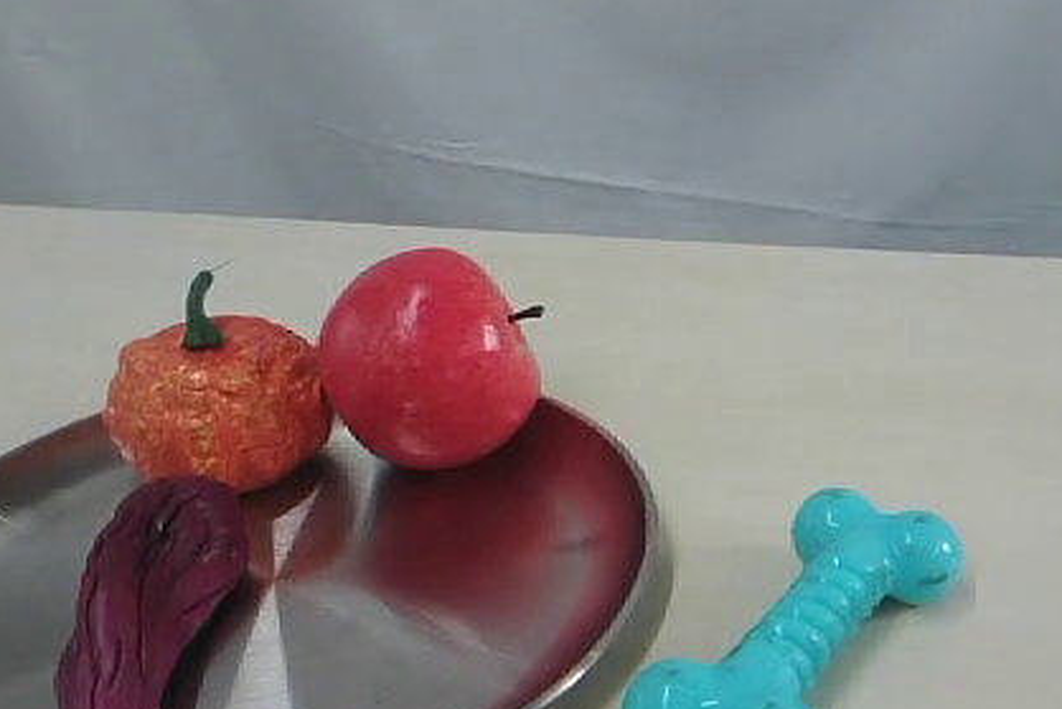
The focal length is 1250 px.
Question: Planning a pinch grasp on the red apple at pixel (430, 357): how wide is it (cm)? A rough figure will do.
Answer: about 8 centimeters

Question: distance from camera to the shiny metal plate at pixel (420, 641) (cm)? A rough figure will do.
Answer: about 41 centimeters

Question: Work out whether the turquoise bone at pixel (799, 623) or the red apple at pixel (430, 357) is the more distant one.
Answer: the red apple

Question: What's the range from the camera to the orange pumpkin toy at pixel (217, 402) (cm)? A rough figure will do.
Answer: about 45 centimeters

